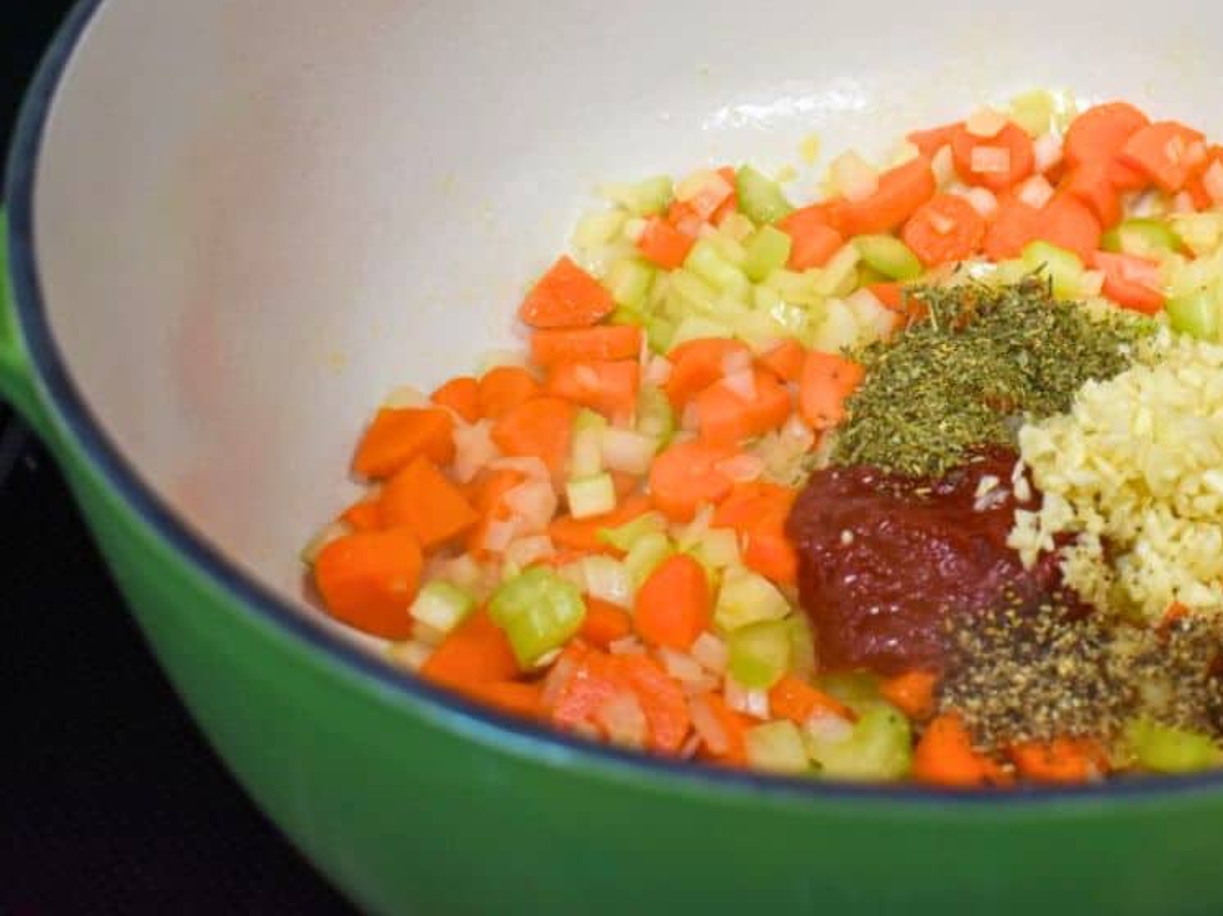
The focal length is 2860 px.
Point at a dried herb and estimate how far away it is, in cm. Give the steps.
Position in the image: (976, 372)
Edge pixels: (835, 439), (1130, 317)
Size in the image = √((1130 − 835)² + (439 − 317)²) = 319 px
Actual size ≈ 5.4 cm
Depth = focal length × actual size ÷ size in the image = 2860 × 5.4 ÷ 319 = 48.4 cm
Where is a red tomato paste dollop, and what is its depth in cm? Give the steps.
Position in the image: (905, 559)
Edge pixels: (799, 597), (1035, 503)
Size in the image = √((1035 − 799)² + (597 − 503)²) = 254 px
Actual size ≈ 4.0 cm
Depth = focal length × actual size ÷ size in the image = 2860 × 4.0 ÷ 254 = 45.0 cm
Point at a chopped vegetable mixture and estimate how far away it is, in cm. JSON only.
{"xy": [1002, 469], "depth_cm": 46.6}
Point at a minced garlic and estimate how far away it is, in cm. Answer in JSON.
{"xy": [1191, 489], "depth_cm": 45.5}
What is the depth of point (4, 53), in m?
0.51
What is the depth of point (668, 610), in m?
0.46
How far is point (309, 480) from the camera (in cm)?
47.8
